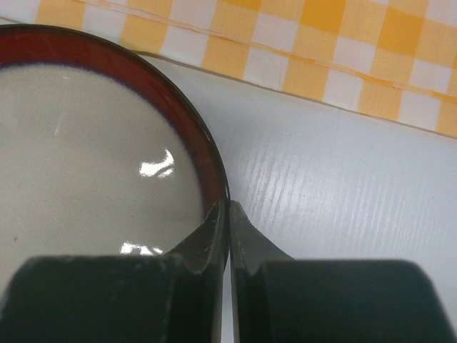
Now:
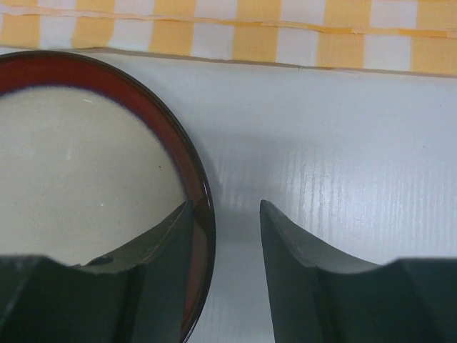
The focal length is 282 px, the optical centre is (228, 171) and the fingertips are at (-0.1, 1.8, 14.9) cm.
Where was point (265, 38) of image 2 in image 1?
[316, 77]
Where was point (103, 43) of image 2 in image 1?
[155, 50]
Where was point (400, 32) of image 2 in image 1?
[433, 94]
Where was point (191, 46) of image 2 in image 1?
[244, 70]
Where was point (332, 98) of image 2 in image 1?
[365, 142]
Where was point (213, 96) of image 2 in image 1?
[257, 122]
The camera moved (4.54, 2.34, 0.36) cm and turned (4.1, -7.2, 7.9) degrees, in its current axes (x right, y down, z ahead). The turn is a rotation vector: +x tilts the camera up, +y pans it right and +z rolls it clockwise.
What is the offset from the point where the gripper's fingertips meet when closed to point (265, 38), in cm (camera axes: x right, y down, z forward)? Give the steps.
In image 1: (316, 77)
Lens distortion: small
With the camera's turn undone = (316, 77) rotated by (-4.1, 7.2, -7.9) degrees = (341, 81)
Disparity in x = 341 - 265 = 76 px
Pixels from centre = 341 - 228 = 113 px
Depth = (focal length * move right - pixels from centre * move ahead) / disparity = (282 * 4.54 - 113 * 0.36) / 76 = (1280.28 - 40.68) / 76 = 1239.6 / 76 = 16.3 cm
Right of the camera = (x - centre x) * depth / focal length = (265 - 228) * 16.3 / 282 = 2.1 cm
Down from the camera = (y - centre y) * depth / focal length = (38 - 171) * 16.3 / 282 = -7.7 cm
From the fingertips = (right, down, depth) - fingertips = (2.1, -7.7, 16.3) - (-0.1, 1.8, 14.9) = (2.2, -9.5, 1.4) cm
Between the fingers? no
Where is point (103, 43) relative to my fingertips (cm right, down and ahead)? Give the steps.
In image 1: (155, 50)
Lens distortion: small
With the camera's turn undone = (155, 50) rotated by (-4.1, 7.2, -7.9) degrees = (179, 84)
Disparity in x = 179 - 103 = 76 px
Pixels from centre = 179 - 228 = -49 px
Depth = (focal length * move right - pixels from centre * move ahead) / disparity = (282 * 4.54 - (-49) * 0.36) / 76 = (1280.28 - (-17.64)) / 76 = 1297.92 / 76 = 17.1 cm
Right of the camera = (x - centre x) * depth / focal length = (103 - 228) * 17.1 / 282 = -7.6 cm
Down from the camera = (y - centre y) * depth / focal length = (43 - 171) * 17.1 / 282 = -7.8 cm
From the fingertips = (right, down, depth) - fingertips = (-7.6, -7.8, 17.1) - (-0.1, 1.8, 14.9) = (-7.5, -9.6, 2.2) cm
Between the fingers? no
